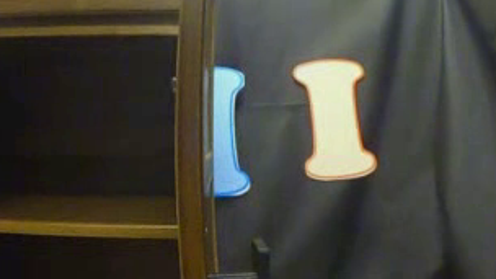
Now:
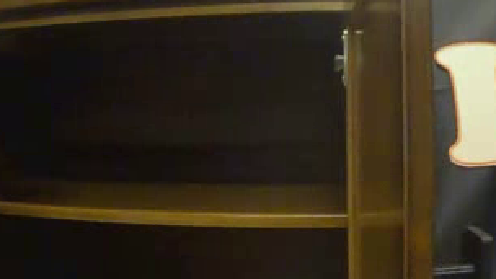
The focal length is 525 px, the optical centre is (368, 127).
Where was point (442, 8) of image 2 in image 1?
[301, 26]
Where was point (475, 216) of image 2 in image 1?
[330, 227]
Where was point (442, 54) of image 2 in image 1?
[300, 71]
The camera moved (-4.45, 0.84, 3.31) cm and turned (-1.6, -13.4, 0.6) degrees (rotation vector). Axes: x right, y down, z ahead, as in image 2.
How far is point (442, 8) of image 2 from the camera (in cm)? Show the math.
In image 1: (301, 26)
Lens distortion: too large to triangulate
Estimated depth ≈ 127.1 cm
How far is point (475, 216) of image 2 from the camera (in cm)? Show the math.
In image 1: (330, 227)
Lens distortion: too large to triangulate
Estimated depth ≈ 121.8 cm
